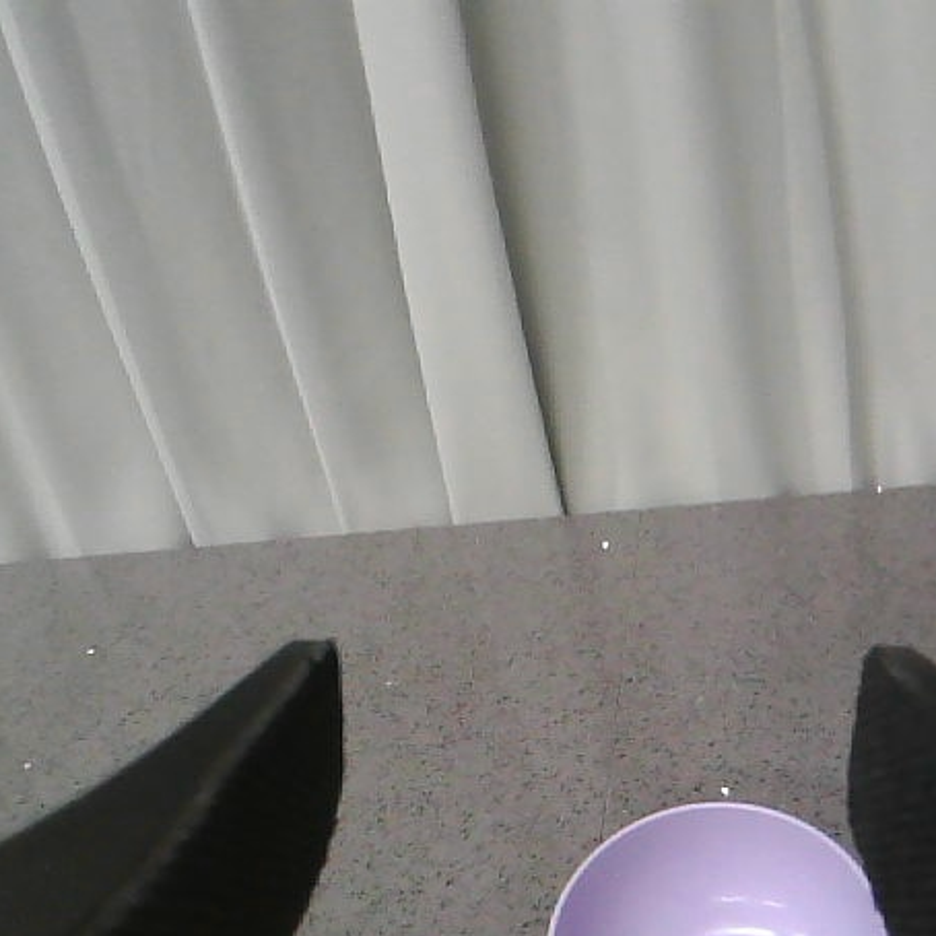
how far the bowl from gripper fingers Answer: about 385mm
